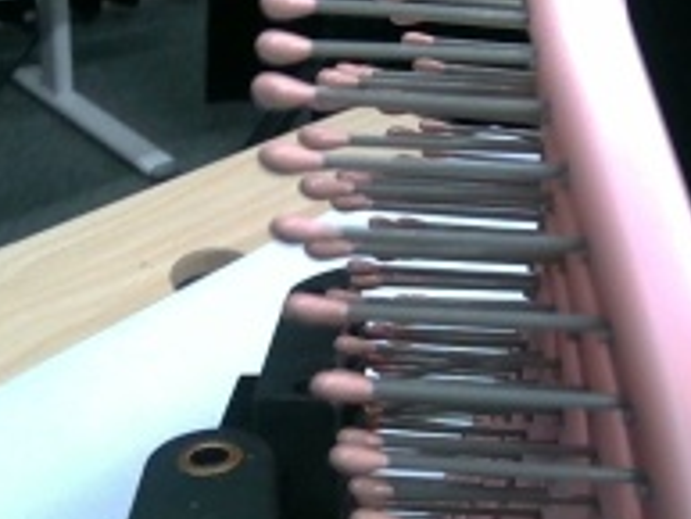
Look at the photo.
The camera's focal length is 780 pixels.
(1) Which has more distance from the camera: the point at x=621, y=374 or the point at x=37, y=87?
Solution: The point at x=37, y=87.
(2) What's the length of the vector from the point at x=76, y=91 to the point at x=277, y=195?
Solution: About 152.5 cm.
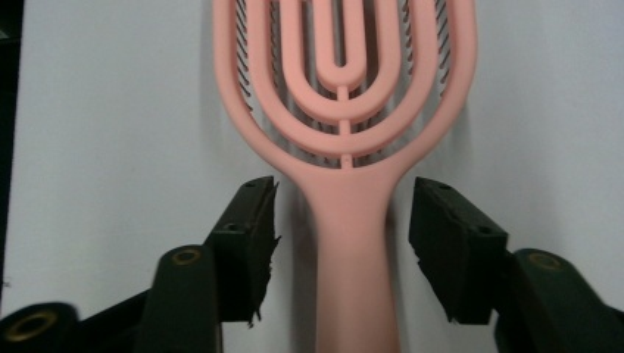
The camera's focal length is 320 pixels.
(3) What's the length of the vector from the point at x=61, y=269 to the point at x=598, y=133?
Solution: About 20.8 cm.
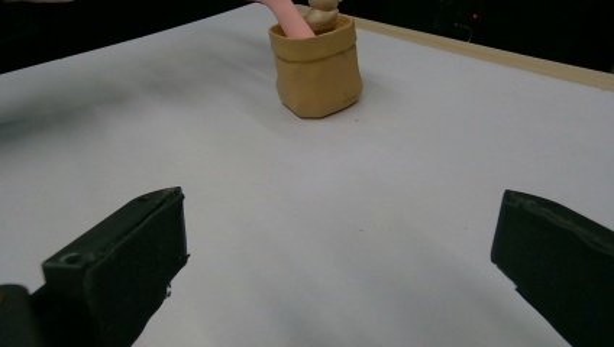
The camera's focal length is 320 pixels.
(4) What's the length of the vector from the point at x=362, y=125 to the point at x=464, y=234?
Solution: About 13.5 cm.
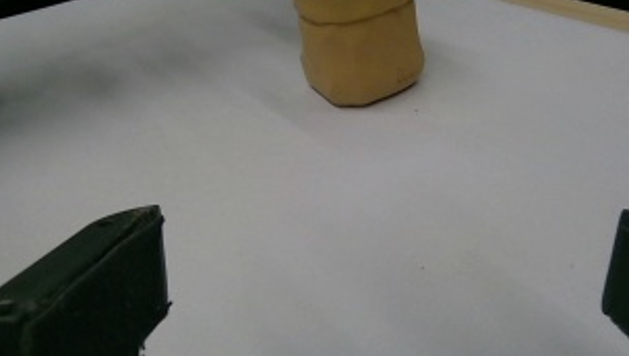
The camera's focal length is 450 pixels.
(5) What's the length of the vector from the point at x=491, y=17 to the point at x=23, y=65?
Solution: About 42.7 cm.
